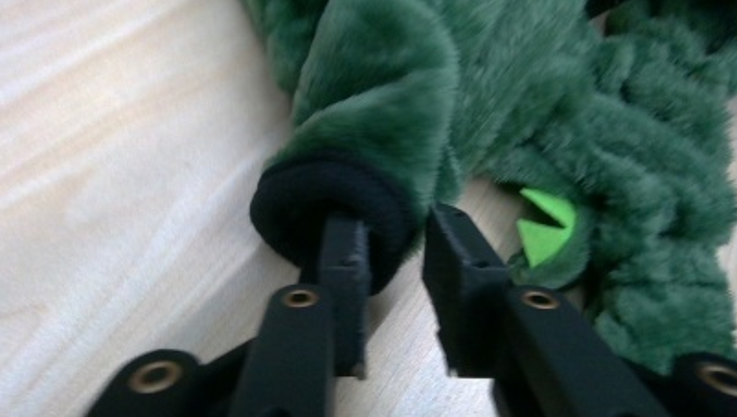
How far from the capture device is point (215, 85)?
137 mm

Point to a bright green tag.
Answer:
(544, 232)

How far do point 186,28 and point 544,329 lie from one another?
0.15m

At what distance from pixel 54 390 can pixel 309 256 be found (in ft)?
0.23

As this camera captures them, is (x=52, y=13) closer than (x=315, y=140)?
No

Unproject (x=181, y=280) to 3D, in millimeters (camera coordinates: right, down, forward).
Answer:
(-52, 20, 110)

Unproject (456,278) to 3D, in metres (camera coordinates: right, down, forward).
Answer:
(0.017, 0.013, 0.075)

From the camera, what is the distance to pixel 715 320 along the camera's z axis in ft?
0.36

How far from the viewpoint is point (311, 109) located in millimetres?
108

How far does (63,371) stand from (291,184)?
0.239ft

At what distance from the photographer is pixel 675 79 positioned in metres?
0.16

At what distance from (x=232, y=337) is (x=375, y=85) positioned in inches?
3.02

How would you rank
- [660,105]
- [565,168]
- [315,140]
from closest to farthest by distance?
1. [315,140]
2. [565,168]
3. [660,105]

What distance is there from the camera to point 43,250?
10.4 cm

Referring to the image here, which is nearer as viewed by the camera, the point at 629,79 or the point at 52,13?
the point at 52,13

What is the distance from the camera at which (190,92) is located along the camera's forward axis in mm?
133

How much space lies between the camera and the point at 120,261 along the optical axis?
0.11 meters

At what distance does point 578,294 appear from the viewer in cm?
12.8
